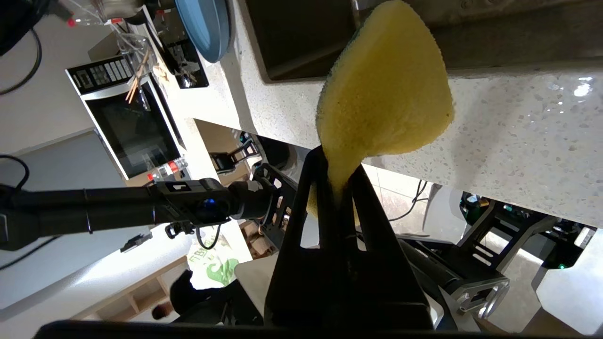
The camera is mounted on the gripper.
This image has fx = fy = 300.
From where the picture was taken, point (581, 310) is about 33 inches away.
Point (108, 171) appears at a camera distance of 66 inches.
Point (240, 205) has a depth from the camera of 25 inches.
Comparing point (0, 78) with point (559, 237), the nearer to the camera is point (559, 237).
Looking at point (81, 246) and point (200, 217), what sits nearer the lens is point (200, 217).
